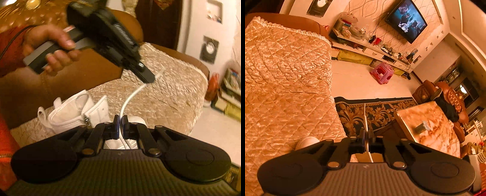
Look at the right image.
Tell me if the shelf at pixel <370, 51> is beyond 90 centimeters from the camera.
yep

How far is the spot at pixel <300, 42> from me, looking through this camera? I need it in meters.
0.386

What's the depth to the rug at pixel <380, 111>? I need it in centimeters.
135.3

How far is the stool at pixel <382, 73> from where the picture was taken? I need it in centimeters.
177.6

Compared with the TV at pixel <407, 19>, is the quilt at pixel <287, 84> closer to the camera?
yep

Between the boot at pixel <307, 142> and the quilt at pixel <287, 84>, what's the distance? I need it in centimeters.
28.4

